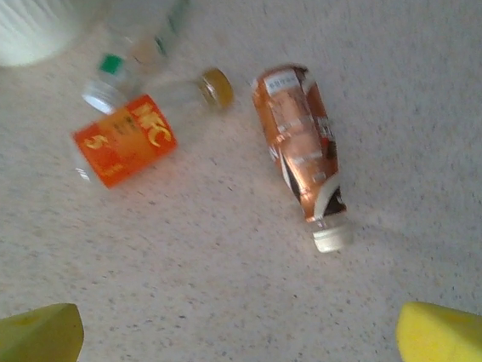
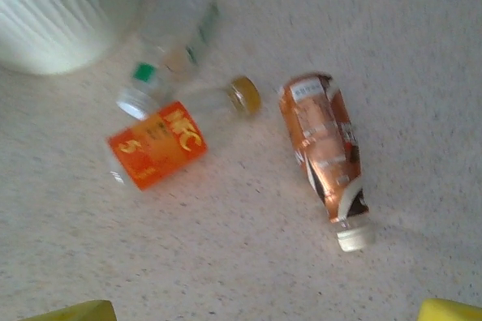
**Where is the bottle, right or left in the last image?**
Left.

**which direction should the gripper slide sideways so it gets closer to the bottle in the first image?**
Left.

